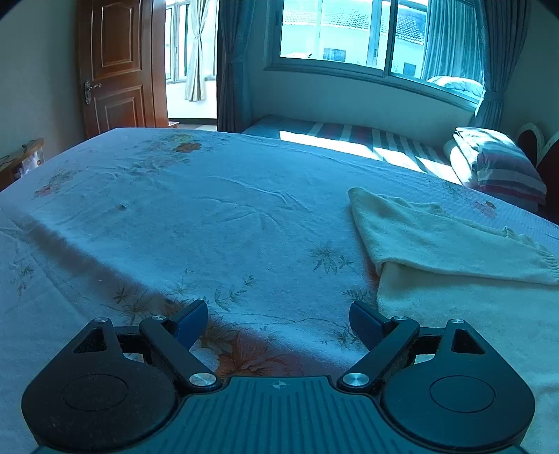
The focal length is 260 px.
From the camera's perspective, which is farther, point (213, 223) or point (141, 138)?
point (141, 138)

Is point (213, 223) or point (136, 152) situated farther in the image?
point (136, 152)

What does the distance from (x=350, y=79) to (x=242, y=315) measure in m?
1.86

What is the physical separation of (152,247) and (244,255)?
3.82 inches

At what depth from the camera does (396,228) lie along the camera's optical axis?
293 mm

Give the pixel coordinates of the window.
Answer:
[349,31]

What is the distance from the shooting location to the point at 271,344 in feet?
0.57

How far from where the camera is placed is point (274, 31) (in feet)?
4.87

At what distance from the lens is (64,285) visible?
0.647 ft

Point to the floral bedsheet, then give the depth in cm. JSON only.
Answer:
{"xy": [209, 223], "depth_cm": 28.1}

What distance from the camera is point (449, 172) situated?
1238 millimetres

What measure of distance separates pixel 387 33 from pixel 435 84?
538 millimetres

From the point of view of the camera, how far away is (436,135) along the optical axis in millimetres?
1550

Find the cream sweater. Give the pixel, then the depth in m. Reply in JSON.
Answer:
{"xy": [436, 238], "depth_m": 0.289}

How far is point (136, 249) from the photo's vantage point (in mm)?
242

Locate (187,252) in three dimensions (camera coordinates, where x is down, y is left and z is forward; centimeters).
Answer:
(1.2, 9.0, 24.3)

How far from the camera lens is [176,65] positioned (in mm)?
3135

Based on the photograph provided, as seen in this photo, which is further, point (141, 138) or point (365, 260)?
point (141, 138)

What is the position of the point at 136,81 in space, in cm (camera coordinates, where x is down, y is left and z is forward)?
(-137.6, 124.5, 170.0)

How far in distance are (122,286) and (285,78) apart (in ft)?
6.18
